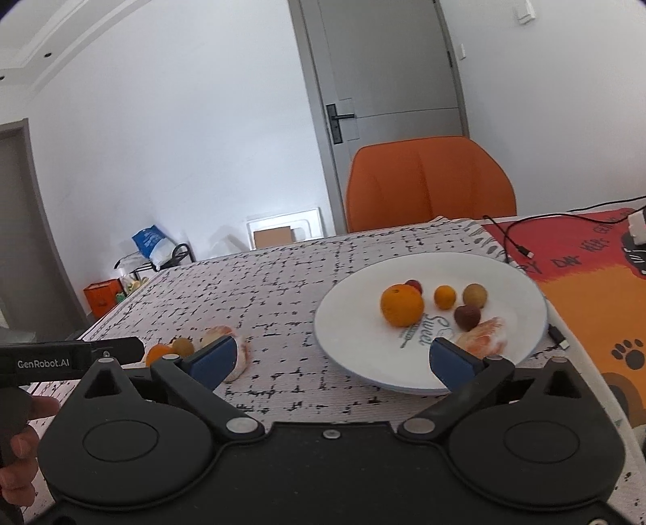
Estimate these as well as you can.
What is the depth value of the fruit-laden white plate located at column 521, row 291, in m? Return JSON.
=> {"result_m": 0.24}
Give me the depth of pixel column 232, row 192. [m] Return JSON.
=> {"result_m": 1.77}
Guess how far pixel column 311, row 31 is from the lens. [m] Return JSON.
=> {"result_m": 1.34}
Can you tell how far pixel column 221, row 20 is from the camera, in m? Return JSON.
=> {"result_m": 1.30}
